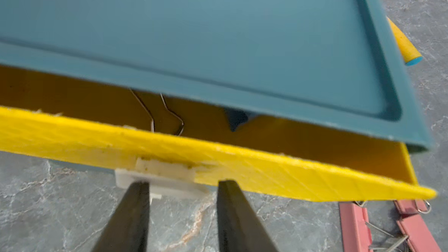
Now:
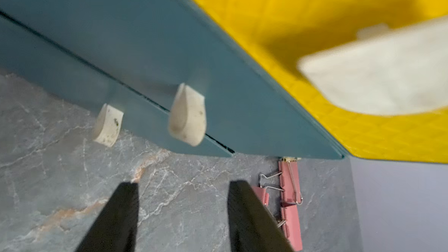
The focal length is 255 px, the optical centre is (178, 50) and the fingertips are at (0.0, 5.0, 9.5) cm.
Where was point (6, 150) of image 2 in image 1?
[96, 220]
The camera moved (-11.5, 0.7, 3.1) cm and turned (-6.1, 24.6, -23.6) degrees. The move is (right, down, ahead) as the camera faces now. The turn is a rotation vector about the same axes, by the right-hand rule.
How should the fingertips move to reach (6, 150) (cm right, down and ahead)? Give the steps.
In image 1: (96, 220)
Lens distortion: small
With the camera's turn undone = (96, 220) rotated by (6.1, -24.6, 23.6) degrees = (-124, 150)
Parallax in x = -124 - 6 = -130 px
Pixels from centre = -124 - 178 = -302 px
Depth = (focal length * move right - pixels from centre * move ahead) / parallax = (255 * (-11.5) - (-302) * 3.1) / (-130) = (-2932.5 - (-936.2)) / (-130) = -1996.3 / (-130) = 15.4 cm
Right of the camera: about -10.5 cm
Down from the camera: about 5.6 cm
From the fingertips = (right, down, depth) - fingertips = (-10.5, 5.6, 15.4) - (0.0, 5.0, 9.5) = (-10.5, 0.6, 5.9) cm
Is that point where the fingertips would close? no
